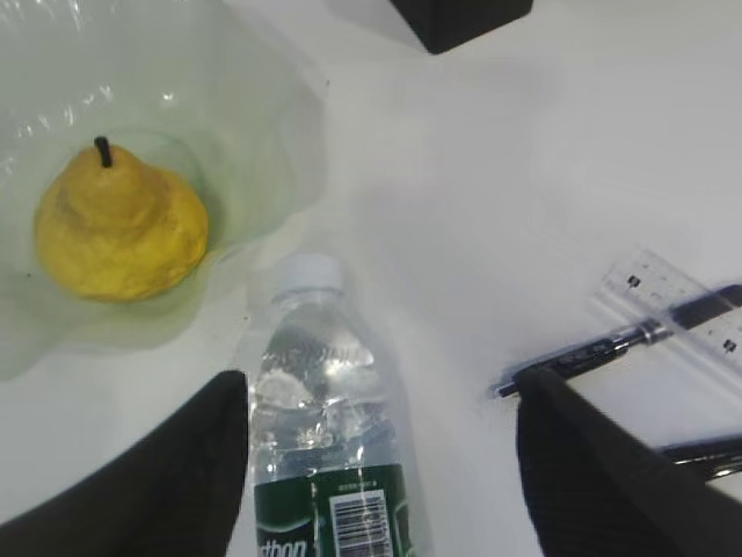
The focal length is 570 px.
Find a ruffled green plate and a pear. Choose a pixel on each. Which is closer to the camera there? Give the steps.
Ruffled green plate: at (262, 139), depth ≈ 29.7 cm
Pear: at (119, 228), depth ≈ 23.4 cm
Comparison: 23.4 < 29.7
Closer: pear
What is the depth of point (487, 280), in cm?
29.3
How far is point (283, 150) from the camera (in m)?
0.27
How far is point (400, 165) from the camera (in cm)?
32.1
